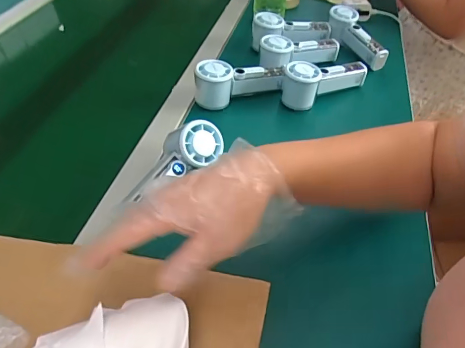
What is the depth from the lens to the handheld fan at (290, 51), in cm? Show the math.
Opposite edges: (259, 51), (338, 51)
Physical size across the view ≈ 14.0 cm
Size in the image = 338 - 259 = 79 px
Focal length ≈ 370 px
Distance from the camera = focal length × physical size / size in the image = 370 × 14.0 / 79 = 65.6 cm
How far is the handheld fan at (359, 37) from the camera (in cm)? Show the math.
Opposite edges: (328, 11), (387, 58)
Physical size across the view ≈ 14.2 cm
Size in the image = √((387 - 328)² + (58 - 11)²) = 75 px
Distance from the camera = focal length × physical size / size in the image = 370 × 14.2 / 75 = 70.1 cm
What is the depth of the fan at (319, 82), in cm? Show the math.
Opposite edges: (281, 83), (362, 84)
Physical size across the view ≈ 13.1 cm
Size in the image = √((362 - 281)² + (84 - 83)²) = 81 px
Distance from the camera = focal length × physical size / size in the image = 370 × 13.1 / 81 = 59.8 cm
